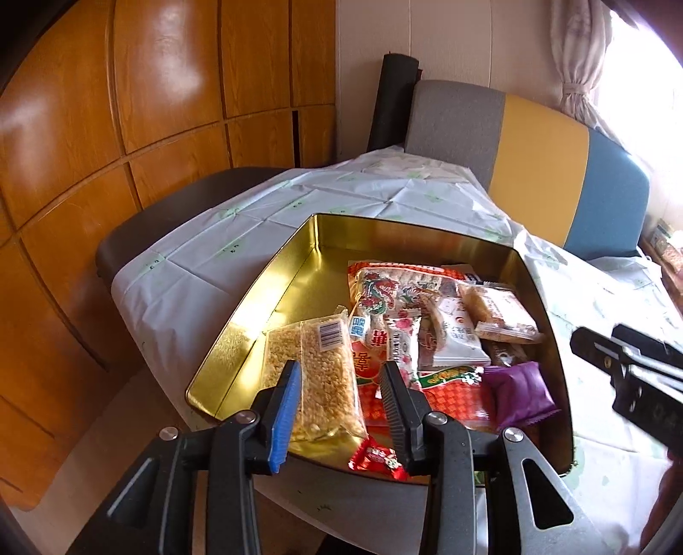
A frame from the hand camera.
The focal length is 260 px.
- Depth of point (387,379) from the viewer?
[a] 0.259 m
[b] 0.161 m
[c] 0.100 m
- c
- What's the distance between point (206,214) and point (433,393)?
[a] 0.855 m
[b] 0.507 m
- b
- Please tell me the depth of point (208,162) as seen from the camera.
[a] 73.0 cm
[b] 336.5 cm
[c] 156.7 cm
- a
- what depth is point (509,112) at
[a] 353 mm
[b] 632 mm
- b
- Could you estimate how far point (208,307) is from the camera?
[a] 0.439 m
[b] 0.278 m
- b
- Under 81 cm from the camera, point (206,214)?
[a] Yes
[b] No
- a
